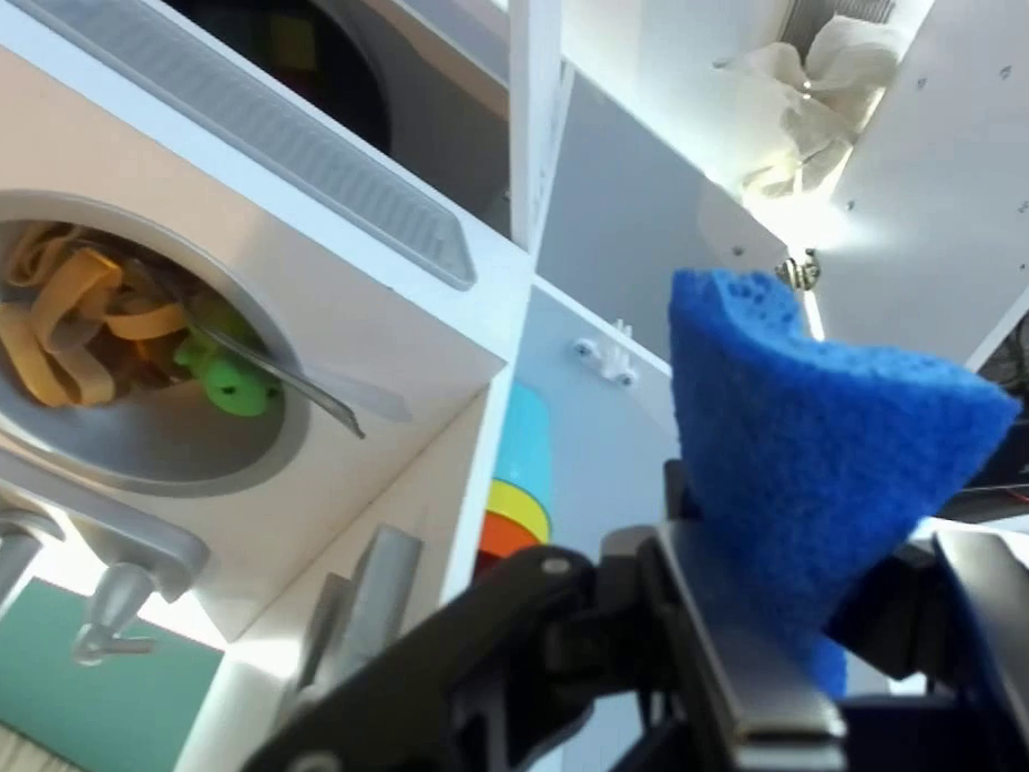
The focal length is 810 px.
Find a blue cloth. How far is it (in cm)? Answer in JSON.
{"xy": [839, 434], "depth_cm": 12.0}
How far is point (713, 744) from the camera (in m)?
0.081
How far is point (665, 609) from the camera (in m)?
0.108
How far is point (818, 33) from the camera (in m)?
0.641
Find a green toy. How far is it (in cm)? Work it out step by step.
Location: (243, 389)
Edges: (190, 318), (269, 407)
Apparent size = √((269 − 190)² + (407 − 318)²) = 119 px
Physical size ≈ 4.9 cm
Distance from the camera = focal length × physical size / apparent size = 810 × 4.9 / 119 = 33.4 cm
